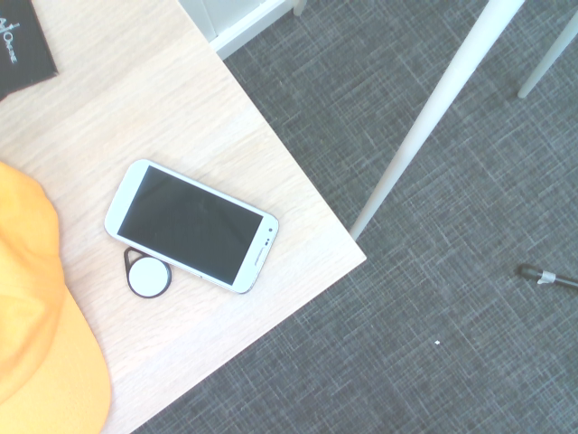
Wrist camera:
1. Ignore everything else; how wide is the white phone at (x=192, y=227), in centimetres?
My estimate is 7 cm.
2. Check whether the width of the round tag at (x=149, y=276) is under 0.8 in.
No
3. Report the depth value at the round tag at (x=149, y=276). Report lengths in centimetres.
Its depth is about 43 cm.
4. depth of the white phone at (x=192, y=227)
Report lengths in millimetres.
Looks like 432 mm.
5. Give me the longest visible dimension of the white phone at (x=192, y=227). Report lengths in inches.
Around 5 in, longest side.
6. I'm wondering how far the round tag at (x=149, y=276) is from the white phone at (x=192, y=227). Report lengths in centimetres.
The distance is about 5 cm.
